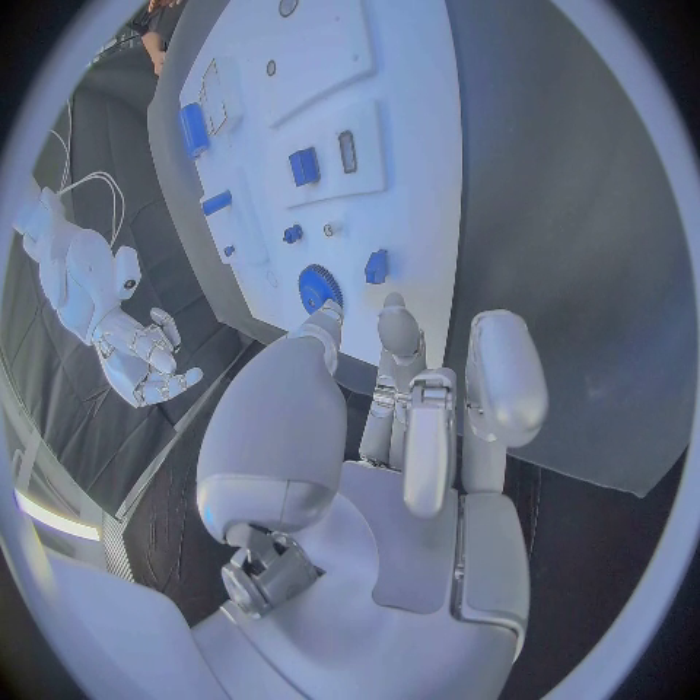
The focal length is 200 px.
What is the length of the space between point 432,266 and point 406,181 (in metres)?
0.054

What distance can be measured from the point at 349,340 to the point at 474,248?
0.161 m

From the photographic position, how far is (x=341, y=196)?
0.144m

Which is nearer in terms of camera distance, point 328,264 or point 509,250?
point 509,250

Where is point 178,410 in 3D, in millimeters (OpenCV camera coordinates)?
(-1109, 299, 940)

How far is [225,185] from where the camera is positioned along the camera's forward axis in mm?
198

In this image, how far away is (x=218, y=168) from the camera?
0.196m

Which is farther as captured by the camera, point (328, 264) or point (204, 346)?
point (204, 346)

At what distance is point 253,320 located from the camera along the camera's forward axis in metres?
0.424

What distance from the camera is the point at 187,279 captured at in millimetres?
832

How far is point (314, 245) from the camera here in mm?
192

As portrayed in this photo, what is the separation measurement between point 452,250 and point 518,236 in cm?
4.8

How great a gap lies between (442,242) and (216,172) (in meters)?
0.311

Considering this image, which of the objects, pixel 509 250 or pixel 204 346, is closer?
pixel 509 250

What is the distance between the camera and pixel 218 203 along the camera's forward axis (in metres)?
0.185

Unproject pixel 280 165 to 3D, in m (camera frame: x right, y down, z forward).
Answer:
(-0.069, -0.141, 0.149)

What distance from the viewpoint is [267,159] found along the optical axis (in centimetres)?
15.3

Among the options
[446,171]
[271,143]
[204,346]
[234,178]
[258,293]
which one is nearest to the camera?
[446,171]

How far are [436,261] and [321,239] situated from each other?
111 millimetres

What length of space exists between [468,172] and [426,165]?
0.028 m

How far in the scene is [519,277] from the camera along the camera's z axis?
0.109 m

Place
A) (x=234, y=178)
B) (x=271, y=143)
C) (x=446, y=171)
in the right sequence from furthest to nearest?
(x=234, y=178)
(x=271, y=143)
(x=446, y=171)

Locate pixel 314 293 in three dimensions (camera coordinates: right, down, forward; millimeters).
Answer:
(-42, -50, 206)
